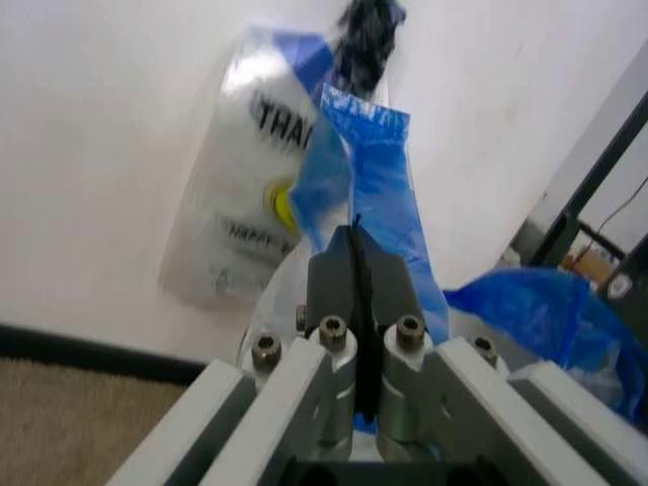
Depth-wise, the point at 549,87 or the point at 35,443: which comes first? the point at 35,443
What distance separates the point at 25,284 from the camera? 53.4 centimetres
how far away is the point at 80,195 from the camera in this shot 49.1 centimetres
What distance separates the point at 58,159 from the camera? 46.1 centimetres
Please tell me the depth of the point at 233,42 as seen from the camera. 45.5 centimetres
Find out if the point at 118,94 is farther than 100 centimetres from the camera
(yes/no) no
